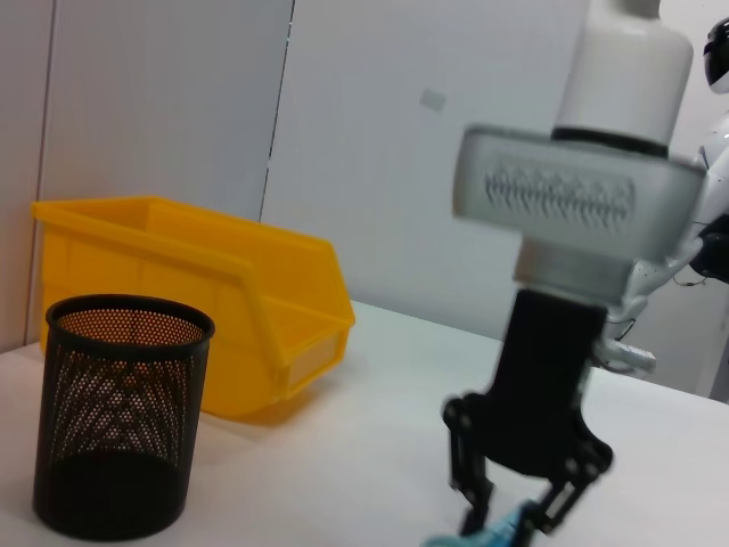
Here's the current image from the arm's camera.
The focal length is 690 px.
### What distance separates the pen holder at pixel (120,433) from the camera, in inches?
13.2

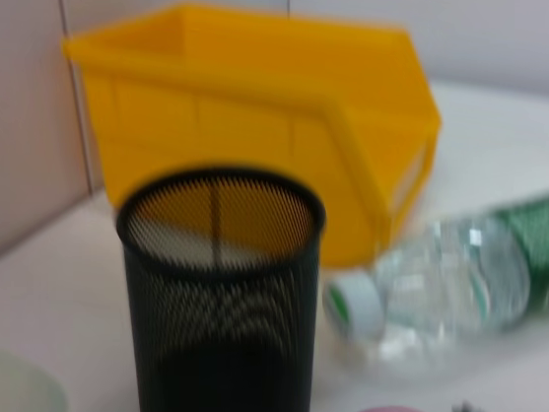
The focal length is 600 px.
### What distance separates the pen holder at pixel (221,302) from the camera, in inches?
8.2

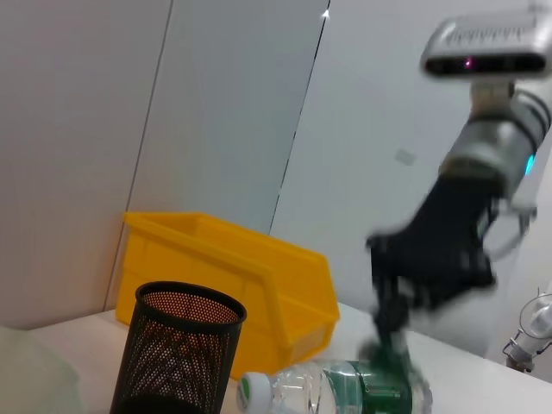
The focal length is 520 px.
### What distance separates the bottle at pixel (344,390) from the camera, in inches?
17.4

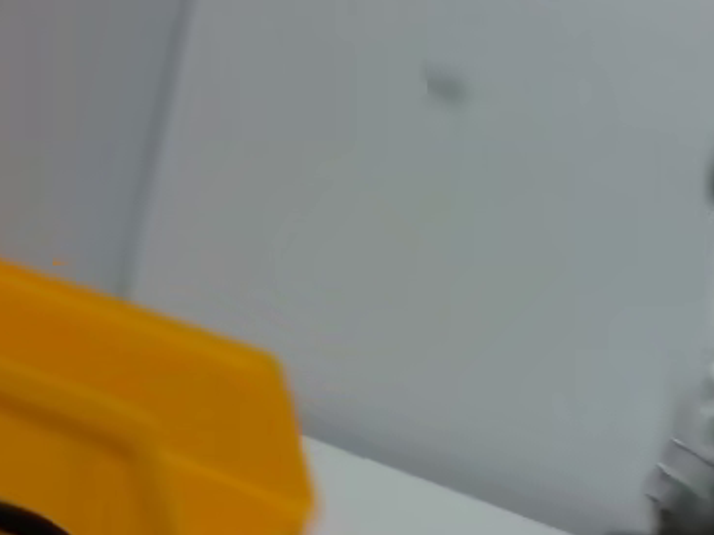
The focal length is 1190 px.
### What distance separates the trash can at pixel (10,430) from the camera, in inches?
17.1

